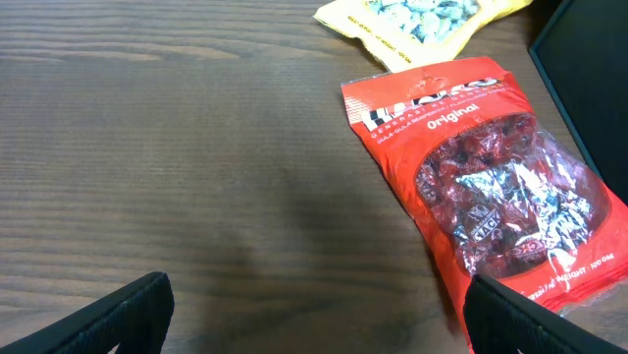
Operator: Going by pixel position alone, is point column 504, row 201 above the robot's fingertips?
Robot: Yes
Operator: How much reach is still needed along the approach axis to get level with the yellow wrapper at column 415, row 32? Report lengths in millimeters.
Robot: ~192mm
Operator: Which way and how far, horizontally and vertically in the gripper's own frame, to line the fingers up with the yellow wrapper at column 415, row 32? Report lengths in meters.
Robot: Right by 0.08m; up by 0.06m
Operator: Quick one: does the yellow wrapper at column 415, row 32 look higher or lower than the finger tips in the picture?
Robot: Higher
